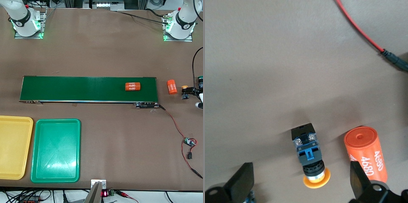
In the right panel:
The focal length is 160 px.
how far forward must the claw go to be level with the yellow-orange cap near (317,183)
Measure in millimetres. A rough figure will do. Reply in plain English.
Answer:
The fingertips would draw even with the yellow-orange cap near (317,183) after a forward move of 49 mm.
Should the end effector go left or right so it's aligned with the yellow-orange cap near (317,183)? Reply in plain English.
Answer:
Relative to my fingers, the yellow-orange cap near (317,183) is on my right.
